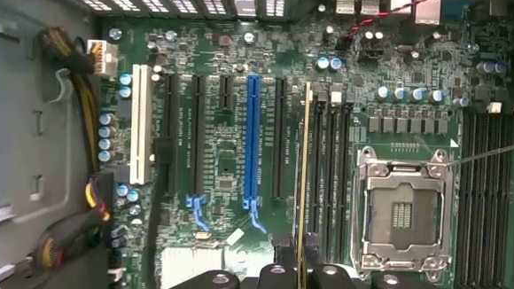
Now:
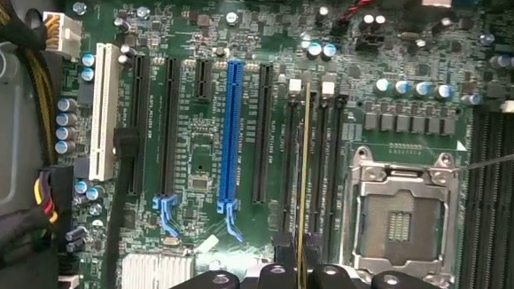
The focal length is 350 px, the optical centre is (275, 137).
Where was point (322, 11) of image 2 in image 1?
[328, 30]
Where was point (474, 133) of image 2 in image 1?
[464, 131]
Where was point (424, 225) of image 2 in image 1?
[424, 213]
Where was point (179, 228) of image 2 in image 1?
[209, 223]
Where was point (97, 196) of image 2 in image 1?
[136, 198]
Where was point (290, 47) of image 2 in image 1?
[300, 61]
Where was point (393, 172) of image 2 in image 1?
[394, 168]
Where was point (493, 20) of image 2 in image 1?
[478, 32]
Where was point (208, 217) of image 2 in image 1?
[234, 213]
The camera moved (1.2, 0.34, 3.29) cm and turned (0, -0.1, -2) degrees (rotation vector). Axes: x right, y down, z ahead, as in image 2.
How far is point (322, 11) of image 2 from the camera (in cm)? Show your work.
Same point in image 1: (328, 30)
Lens distortion: small
With the camera's turn undone = (328, 30) rotated by (0, 0.1, 2) degrees = (332, 32)
Shift in y = 32 - 11 = 21 px
Pixels from centre = 32 - 137 = -105 px
Depth = (focal length × move down - pixels from centre × move ahead) / shift = (350 × 0.34 - (-105) × 3.29) / 21 = (119 - (-345.45)) / 21 = 464.45 / 21 = 22.1 cm
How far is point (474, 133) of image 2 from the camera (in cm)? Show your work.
Same point in image 1: (464, 131)
Lens distortion: small
With the camera's turn undone = (464, 131) rotated by (0, 0.1, 2) degrees = (465, 138)
Shift in x = 465 - 474 = -9 px, too small to triangulate
Depth by eye ≈ 23.5 cm
